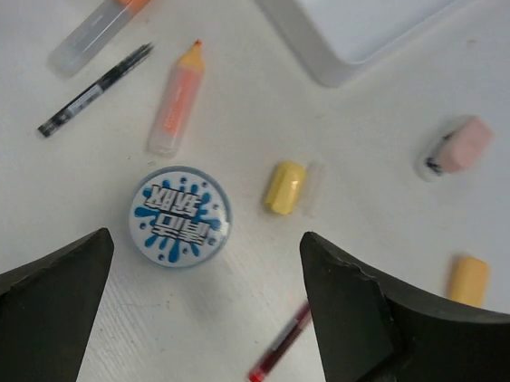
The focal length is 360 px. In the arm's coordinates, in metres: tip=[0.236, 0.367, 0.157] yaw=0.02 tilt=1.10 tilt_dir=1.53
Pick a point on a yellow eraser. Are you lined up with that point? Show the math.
Yellow eraser: at (470, 272)
Where the gripper would land if it went straight down: (196, 250)
Offset right in the picture ≈ 0.231 m
Offset up in the picture ≈ -0.011 m
Picture right, in the arm's axes = (cos(yaw), sin(yaw)) = (cos(0.02), sin(0.02)) = (1.000, 0.020)
Picture up, in the arm's axes = (-sin(yaw), cos(yaw)) = (-0.020, 1.000)
Move = offset right · picture right + offset up · picture up = 0.231 · (1.000, 0.020) + (-0.011) · (-0.020, 1.000) = (0.231, -0.006) m
Target = tip + move = (0.236, 0.367) + (0.231, -0.006) = (0.467, 0.361) m
Distance to move = √(0.231² + (-0.006)²) = 0.231 m
Lined up (within 0.02 m)? 0.231 ≥ 0.02, so no
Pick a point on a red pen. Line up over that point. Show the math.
Red pen: at (302, 319)
Where the gripper would land if it went straight down: (196, 250)
Offset right in the picture ≈ 0.088 m
Offset up in the picture ≈ -0.048 m
Picture right, in the arm's axes = (cos(yaw), sin(yaw)) = (cos(0.02), sin(0.02)) = (1.000, 0.020)
Picture up, in the arm's axes = (-sin(yaw), cos(yaw)) = (-0.020, 1.000)
Move = offset right · picture right + offset up · picture up = 0.088 · (1.000, 0.020) + (-0.048) · (-0.020, 1.000) = (0.089, -0.046) m
Target = tip + move = (0.236, 0.367) + (0.089, -0.046) = (0.325, 0.321) m
Distance to move = √(0.089² + (-0.046)²) = 0.100 m
Lined up to begin with (within 0.02 m)? 0.100 ≥ 0.02, so no
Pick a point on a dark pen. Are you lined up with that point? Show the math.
Dark pen: at (140, 54)
Where the gripper would land if it went straight down: (196, 250)
Offset right in the picture ≈ -0.047 m
Offset up in the picture ≈ 0.163 m
Picture right, in the arm's axes = (cos(yaw), sin(yaw)) = (cos(0.02), sin(0.02)) = (1.000, 0.020)
Picture up, in the arm's axes = (-sin(yaw), cos(yaw)) = (-0.020, 1.000)
Move = offset right · picture right + offset up · picture up = -0.047 · (1.000, 0.020) + 0.163 · (-0.020, 1.000) = (-0.050, 0.162) m
Target = tip + move = (0.236, 0.367) + (-0.050, 0.162) = (0.186, 0.529) m
Distance to move = √((-0.050)² + 0.162²) = 0.170 m
Lined up (within 0.02 m)? 0.170 ≥ 0.02, so no
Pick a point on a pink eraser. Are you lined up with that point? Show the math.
Pink eraser: at (465, 146)
Where the gripper would land if it went straight down: (196, 250)
Offset right in the picture ≈ 0.215 m
Offset up in the picture ≈ 0.089 m
Picture right, in the arm's axes = (cos(yaw), sin(yaw)) = (cos(0.02), sin(0.02)) = (1.000, 0.020)
Picture up, in the arm's axes = (-sin(yaw), cos(yaw)) = (-0.020, 1.000)
Move = offset right · picture right + offset up · picture up = 0.215 · (1.000, 0.020) + 0.089 · (-0.020, 1.000) = (0.213, 0.093) m
Target = tip + move = (0.236, 0.367) + (0.213, 0.093) = (0.449, 0.460) m
Distance to move = √(0.213² + 0.093²) = 0.232 m
Lined up (within 0.02 m)? 0.232 ≥ 0.02, so no
